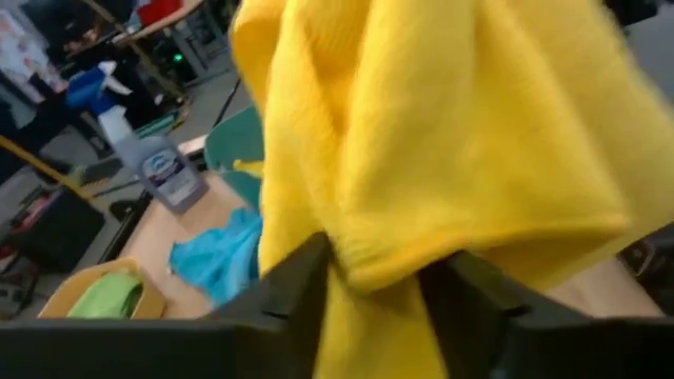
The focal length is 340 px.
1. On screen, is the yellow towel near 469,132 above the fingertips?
Yes.
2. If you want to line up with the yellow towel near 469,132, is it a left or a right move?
Compared with the jaws, the yellow towel near 469,132 is off to the right.
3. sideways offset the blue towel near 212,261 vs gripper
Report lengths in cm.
Seen from the wrist camera, the blue towel near 212,261 is offset from the fingertips by 19.8 centimeters left.
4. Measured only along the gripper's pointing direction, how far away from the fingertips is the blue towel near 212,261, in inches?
In the pointing direction, the distance still to close between the jaws and the blue towel near 212,261 is 13.2 inches.
